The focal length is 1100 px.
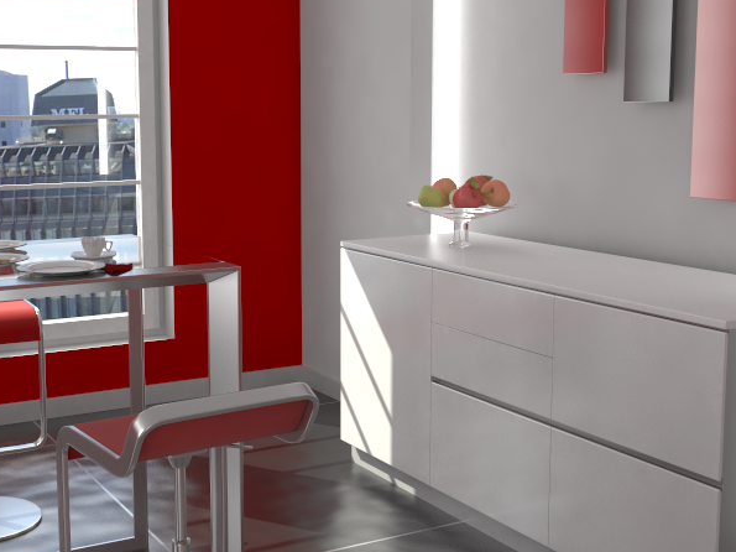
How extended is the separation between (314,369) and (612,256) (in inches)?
81.0

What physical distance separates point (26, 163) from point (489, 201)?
7.05 feet

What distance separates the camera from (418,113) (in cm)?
460

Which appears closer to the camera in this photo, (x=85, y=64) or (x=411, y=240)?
(x=411, y=240)

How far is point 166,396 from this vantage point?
204 inches

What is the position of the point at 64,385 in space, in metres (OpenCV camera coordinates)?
(-1.38, 0.50, 4.92)

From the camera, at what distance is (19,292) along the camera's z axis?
8.10 feet

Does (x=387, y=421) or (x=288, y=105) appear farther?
(x=288, y=105)

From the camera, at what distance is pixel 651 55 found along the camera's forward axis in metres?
3.65

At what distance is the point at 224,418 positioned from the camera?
2.10 m

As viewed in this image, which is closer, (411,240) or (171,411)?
(171,411)

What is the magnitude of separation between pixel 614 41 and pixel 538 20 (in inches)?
16.0

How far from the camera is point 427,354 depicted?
3774 millimetres

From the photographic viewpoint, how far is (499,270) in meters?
3.48

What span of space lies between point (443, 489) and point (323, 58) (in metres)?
2.27

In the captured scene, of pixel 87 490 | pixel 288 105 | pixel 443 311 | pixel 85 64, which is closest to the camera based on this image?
pixel 443 311

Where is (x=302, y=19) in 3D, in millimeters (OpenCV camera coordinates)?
(-318, -1246, 5284)

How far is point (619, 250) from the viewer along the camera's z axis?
12.9 feet

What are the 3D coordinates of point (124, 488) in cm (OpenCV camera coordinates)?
(-90, 78, 401)

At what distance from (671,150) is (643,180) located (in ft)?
0.51

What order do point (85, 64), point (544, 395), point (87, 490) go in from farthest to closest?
point (85, 64) > point (87, 490) > point (544, 395)

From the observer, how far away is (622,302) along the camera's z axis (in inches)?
117

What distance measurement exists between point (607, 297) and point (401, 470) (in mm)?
1259
